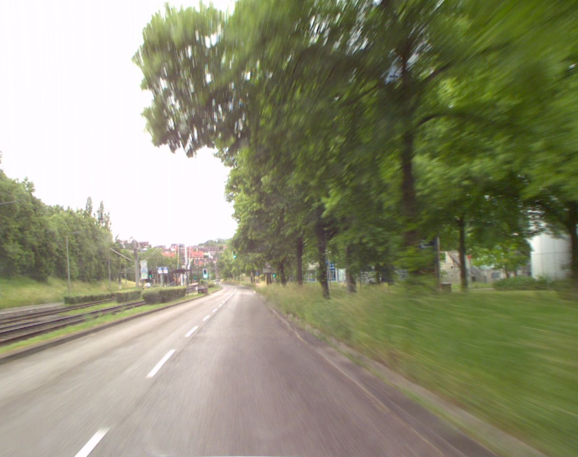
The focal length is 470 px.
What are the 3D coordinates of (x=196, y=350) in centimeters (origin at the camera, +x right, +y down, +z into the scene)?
(-220, 285, 1069)

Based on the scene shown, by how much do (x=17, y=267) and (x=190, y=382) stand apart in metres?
61.4

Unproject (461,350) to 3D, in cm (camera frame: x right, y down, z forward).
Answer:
(172, 124, 500)

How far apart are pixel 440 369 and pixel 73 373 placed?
6130 mm

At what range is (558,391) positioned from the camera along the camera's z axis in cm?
373

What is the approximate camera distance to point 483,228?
25708 millimetres

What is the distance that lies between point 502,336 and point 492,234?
71.2 ft

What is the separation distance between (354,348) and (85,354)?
6034mm

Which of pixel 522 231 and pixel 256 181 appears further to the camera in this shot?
pixel 522 231

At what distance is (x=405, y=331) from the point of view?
21.7 ft

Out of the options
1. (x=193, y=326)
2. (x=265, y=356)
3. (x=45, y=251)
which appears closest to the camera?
(x=265, y=356)

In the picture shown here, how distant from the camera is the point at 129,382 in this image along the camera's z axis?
280 inches

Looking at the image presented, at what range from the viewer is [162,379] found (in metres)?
7.30

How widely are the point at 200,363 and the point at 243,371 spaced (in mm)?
1206

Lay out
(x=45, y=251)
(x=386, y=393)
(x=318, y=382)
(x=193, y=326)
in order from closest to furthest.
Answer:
(x=386, y=393) < (x=318, y=382) < (x=193, y=326) < (x=45, y=251)

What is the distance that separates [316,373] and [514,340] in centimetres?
398

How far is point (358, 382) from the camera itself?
685cm

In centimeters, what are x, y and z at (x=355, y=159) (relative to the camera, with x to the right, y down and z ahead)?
(109, -115, 858)

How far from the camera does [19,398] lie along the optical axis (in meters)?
5.87

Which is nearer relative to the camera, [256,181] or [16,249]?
[256,181]

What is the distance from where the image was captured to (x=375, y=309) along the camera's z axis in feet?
28.2

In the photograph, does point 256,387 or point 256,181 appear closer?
point 256,387

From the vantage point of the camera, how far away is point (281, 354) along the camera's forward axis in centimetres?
1010
